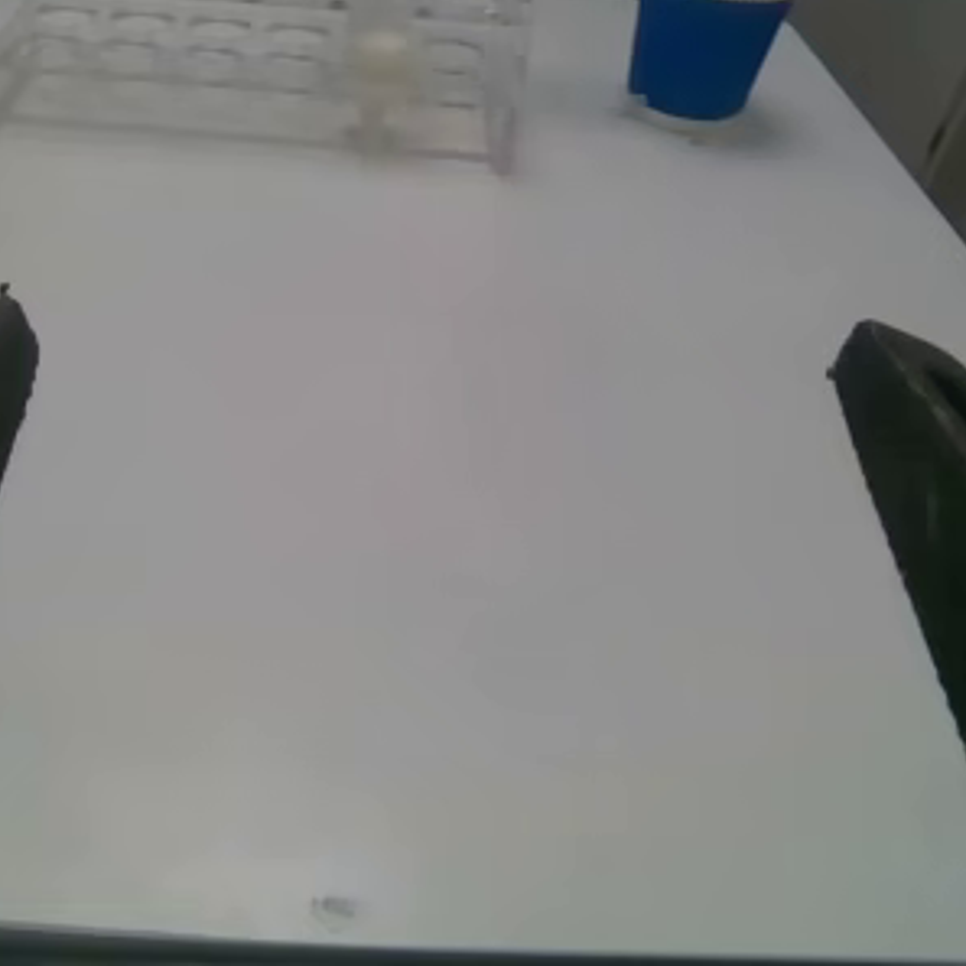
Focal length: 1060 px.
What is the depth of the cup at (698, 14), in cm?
47.4
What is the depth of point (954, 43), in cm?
148.2
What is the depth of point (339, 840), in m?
0.23
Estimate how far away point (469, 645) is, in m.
0.28
